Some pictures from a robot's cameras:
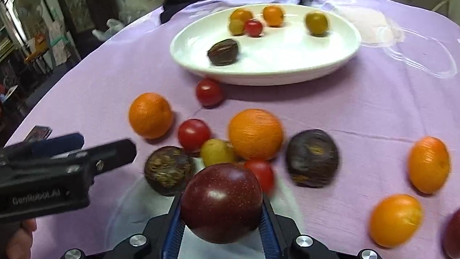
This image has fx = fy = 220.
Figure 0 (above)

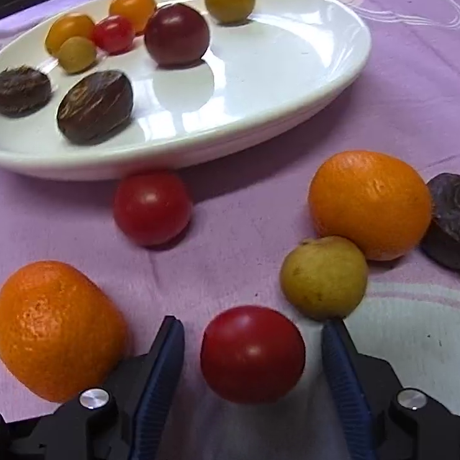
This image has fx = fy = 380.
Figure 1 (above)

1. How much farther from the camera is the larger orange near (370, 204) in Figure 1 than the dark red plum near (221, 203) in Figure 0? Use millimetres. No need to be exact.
21
